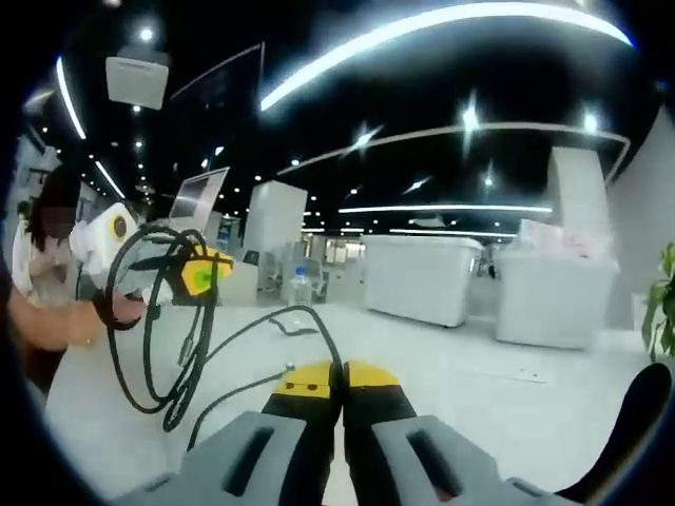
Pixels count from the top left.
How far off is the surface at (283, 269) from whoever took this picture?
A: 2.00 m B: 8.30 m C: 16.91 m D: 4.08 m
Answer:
D
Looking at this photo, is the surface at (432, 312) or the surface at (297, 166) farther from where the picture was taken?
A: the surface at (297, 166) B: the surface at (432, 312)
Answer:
A
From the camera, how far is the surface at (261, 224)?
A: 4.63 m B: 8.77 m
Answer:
A
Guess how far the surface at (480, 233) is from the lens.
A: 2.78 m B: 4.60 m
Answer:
B
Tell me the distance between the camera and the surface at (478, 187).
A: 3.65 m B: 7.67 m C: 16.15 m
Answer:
A
